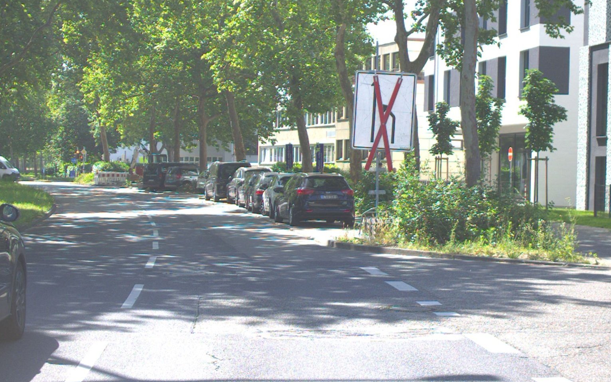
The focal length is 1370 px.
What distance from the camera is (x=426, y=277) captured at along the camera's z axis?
1968 centimetres

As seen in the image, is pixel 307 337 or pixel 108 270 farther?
pixel 108 270

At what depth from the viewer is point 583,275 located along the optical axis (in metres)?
20.4

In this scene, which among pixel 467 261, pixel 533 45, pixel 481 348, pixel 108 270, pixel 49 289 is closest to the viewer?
pixel 481 348

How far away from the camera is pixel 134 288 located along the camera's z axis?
17.7 m

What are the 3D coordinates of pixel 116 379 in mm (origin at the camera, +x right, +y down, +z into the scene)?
(-1412, 1394, 10221)

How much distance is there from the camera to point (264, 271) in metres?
20.9

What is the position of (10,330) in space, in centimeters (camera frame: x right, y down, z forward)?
(-248, 116, 1148)

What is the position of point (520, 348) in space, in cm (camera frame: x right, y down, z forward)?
(190, 139, 1215)

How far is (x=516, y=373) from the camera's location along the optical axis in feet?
35.0

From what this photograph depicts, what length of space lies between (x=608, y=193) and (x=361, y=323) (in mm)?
30896

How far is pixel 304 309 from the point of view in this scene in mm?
15325

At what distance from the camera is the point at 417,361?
11207 mm

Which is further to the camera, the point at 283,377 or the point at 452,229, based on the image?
the point at 452,229

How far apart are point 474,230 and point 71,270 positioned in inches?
336

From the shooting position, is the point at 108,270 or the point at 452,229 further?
the point at 452,229

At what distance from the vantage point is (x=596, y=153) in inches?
2111

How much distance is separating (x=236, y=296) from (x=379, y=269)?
5.04m

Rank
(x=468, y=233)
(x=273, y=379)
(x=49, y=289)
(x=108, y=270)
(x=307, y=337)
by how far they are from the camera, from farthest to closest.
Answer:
(x=468, y=233) > (x=108, y=270) > (x=49, y=289) > (x=307, y=337) > (x=273, y=379)

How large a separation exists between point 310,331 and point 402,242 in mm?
12284

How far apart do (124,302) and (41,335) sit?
9.64 feet

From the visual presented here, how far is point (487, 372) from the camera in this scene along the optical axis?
1062 cm

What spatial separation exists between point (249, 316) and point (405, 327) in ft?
6.02
